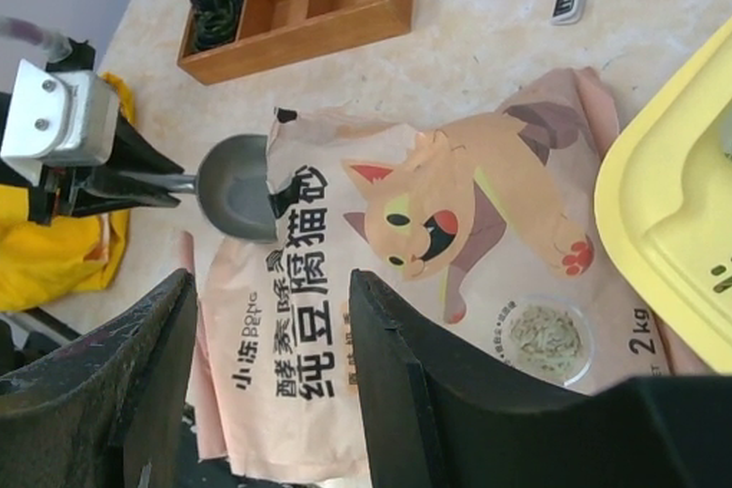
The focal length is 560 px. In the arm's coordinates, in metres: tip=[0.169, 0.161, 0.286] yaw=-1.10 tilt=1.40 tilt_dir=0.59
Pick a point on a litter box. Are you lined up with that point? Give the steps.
Litter box: at (671, 194)
Going straight down, the gripper lands at: (527, 406)
Error right in the image ≈ 0.103 m
Error up in the image ≈ 0.073 m
Image right, in the arm's axes = (cos(yaw), sin(yaw)) = (cos(-1.10), sin(-1.10)) = (0.454, -0.891)
Image up, in the arm's axes = (-sin(yaw), cos(yaw)) = (0.891, 0.454)
Move = error right · image right + error up · image up = 0.103 · (0.454, -0.891) + 0.073 · (0.891, 0.454) = (0.112, -0.059) m
Goal = tip + move = (0.169, 0.161) + (0.112, -0.059) = (0.281, 0.102) m
Length of the move = √(0.112² + (-0.059)²) = 0.127 m
Lined up (within 0.02 m)? 0.127 ≥ 0.02, so no
